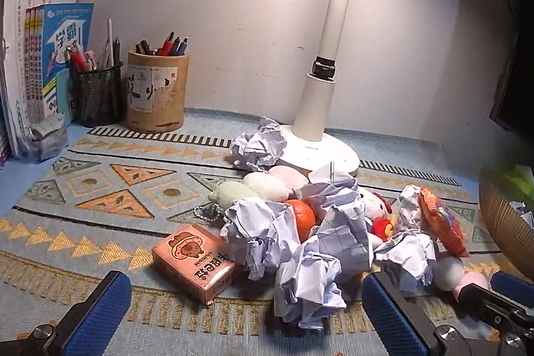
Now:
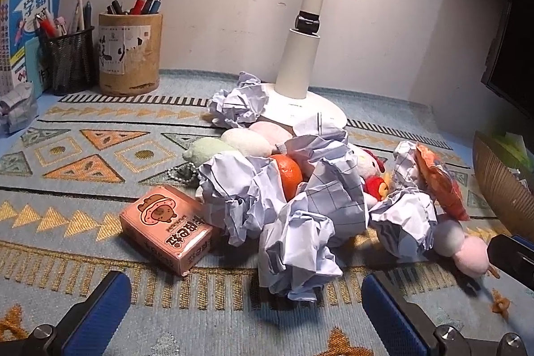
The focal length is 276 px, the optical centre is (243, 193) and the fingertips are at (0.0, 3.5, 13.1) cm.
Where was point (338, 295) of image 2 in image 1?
[343, 325]
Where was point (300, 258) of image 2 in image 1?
[309, 293]
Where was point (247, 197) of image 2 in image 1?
[266, 238]
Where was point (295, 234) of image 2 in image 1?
[306, 272]
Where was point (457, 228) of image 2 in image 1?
[457, 264]
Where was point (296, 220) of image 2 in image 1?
[308, 260]
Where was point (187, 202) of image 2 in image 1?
[213, 240]
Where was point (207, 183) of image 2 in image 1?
[232, 226]
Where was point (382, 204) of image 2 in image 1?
[386, 245]
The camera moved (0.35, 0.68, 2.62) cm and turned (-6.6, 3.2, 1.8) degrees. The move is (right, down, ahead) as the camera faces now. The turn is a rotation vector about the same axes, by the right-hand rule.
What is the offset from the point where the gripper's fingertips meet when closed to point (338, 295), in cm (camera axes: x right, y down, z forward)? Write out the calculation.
Same point in image 1: (343, 325)
Lens distortion: too large to triangulate
Depth by eye ≈ 16.9 cm
Right of the camera ≈ 6.3 cm
Down from the camera ≈ 6.9 cm
Offset = (right, down, depth) - fingertips = (6.3, 6.9, 16.9) - (0.0, 3.5, 13.1) = (6.3, 3.4, 3.8) cm
Between the fingers? no
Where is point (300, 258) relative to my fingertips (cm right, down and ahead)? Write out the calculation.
Same point in image 1: (309, 293)
Lens distortion: small
With the camera's turn undone = (309, 293) rotated by (6.6, -3.2, -1.8) degrees = (293, 256)
Shift in x = 293 - 300 = -7 px, too small to triangulate
Depth by eye ≈ 13.6 cm
Right of the camera = (x - centre x) × depth / focal length = (300 - 243) × 13.6 / 276 = 2.8 cm
Down from the camera = (y - centre y) × depth / focal length = (258 - 193) × 13.6 / 276 = 3.2 cm
Offset = (right, down, depth) - fingertips = (2.8, 3.2, 13.6) - (0.0, 3.5, 13.1) = (2.8, -0.3, 0.5) cm
Between the fingers? maybe
